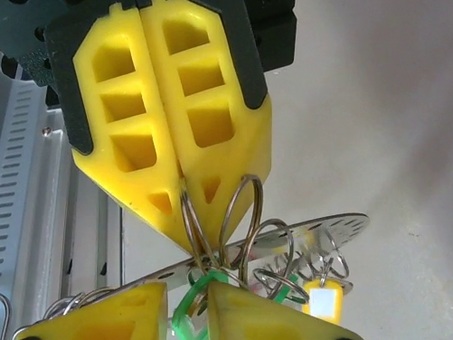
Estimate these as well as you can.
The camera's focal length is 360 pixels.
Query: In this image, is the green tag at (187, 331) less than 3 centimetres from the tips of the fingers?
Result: yes
